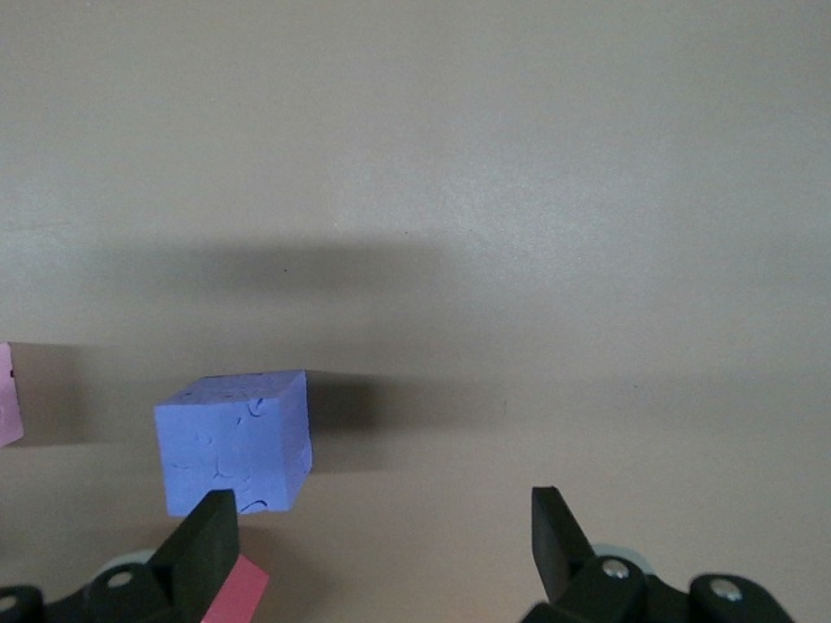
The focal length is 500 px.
[request] Would nudging the purple-blue block at (231,431) a little to the right in the camera's view make the gap between the purple-blue block at (231,431) and the gripper larger or smaller?
[reply] Smaller.
[request] If only the right half of the picture were kept, would the pink block at (238,597) be cropped out?
[reply] Yes.
[request] Suppose a robot drags the pink block at (238,597) a little to the right. Relative to the image, is that toward the centre or away from the centre?
[reply] Toward the centre.
